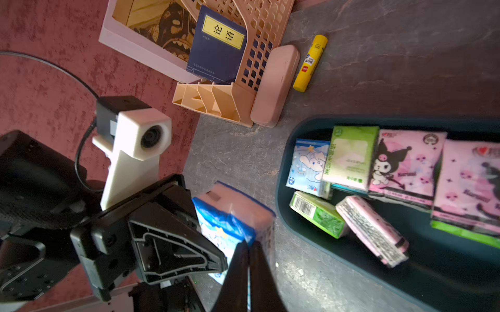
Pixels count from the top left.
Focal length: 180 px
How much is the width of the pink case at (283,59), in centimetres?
6.8 cm.
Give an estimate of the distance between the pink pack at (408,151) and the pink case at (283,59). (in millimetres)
277 mm.
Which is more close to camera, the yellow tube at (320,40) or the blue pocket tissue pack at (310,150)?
The blue pocket tissue pack.
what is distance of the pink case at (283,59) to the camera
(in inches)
14.6 in.
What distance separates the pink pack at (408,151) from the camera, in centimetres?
18.3 cm.
